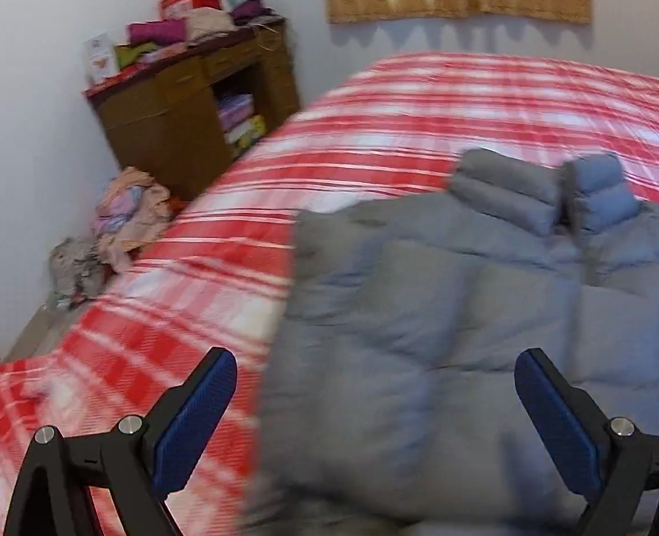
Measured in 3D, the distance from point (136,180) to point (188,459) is 1655 mm.
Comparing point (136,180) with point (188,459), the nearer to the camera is point (188,459).
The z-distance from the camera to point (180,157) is 1396 mm.
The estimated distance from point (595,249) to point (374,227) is 186 mm.
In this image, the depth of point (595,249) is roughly 225 mm.
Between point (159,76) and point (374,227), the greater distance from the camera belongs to point (159,76).
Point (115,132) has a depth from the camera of 1428 mm.
